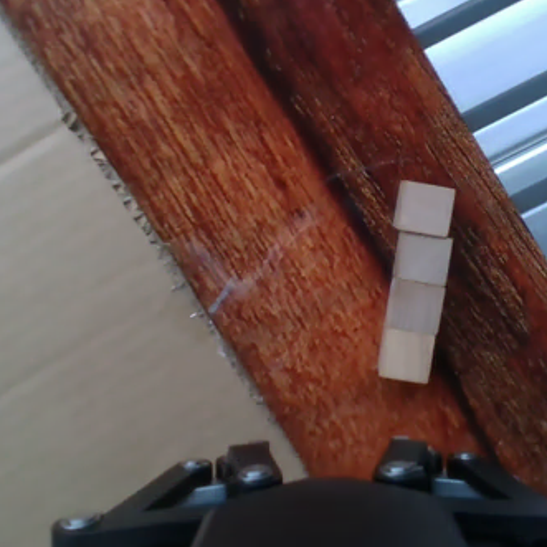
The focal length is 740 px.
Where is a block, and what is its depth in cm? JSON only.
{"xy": [425, 200], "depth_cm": 29.0}
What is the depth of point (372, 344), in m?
0.313
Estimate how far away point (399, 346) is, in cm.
29.3
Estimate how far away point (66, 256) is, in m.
0.301
